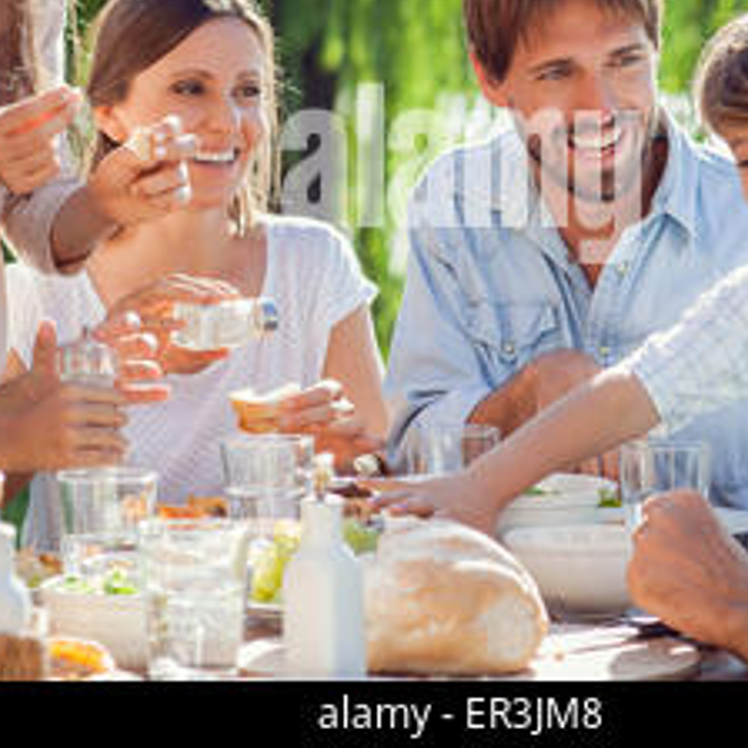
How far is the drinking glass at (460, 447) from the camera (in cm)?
289.8
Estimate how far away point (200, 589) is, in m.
2.174
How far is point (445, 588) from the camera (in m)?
2.166
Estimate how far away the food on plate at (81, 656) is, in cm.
210.0
